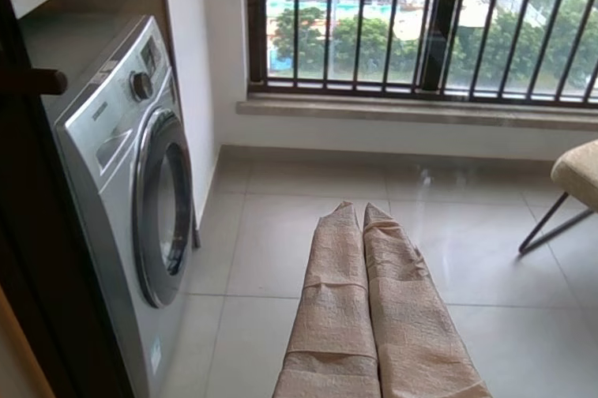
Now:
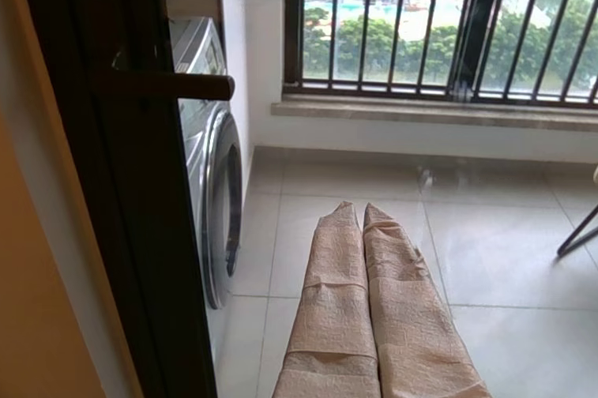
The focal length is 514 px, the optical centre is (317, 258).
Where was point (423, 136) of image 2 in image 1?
[389, 134]
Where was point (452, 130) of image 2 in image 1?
[418, 128]
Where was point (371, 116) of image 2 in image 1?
[337, 114]
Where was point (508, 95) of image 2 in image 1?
[474, 93]
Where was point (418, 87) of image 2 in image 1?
[384, 85]
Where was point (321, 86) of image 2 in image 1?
[286, 84]
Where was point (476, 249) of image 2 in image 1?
[438, 248]
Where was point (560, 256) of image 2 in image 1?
[522, 254]
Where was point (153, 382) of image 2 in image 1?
[60, 380]
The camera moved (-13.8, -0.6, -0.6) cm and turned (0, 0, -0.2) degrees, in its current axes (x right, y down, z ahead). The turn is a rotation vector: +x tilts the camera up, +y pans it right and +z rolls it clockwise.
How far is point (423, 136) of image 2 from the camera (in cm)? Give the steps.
Same point in image 1: (389, 134)
Lens distortion: small
Without the rotation = (389, 134) rotated by (0, 0, 0.2) degrees = (389, 134)
Parallax in x = 389 − 423 = -34 px
Pixels from centre = 389 − 317 = 72 px
Depth = (focal length × move right − pixels from centre × move ahead) ÷ parallax = (514 × (-13.8) − 72 × (-0.6)) ÷ (-34) = (-7093.2 − (-43.2)) ÷ (-34) = -7050 ÷ (-34) = 207.4 cm
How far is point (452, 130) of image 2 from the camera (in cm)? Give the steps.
Same point in image 1: (418, 128)
Lens distortion: small
Without the rotation = (418, 128) rotated by (0, 0, 0.2) degrees = (418, 128)
Parallax in x = 418 − 452 = -34 px
Pixels from centre = 418 − 317 = 101 px
Depth = (focal length × move right − pixels from centre × move ahead) ÷ parallax = (514 × (-13.8) − 101 × (-0.6)) ÷ (-34) = (-7093.2 − (-60.6)) ÷ (-34) = -7032.6 ÷ (-34) = 206.8 cm
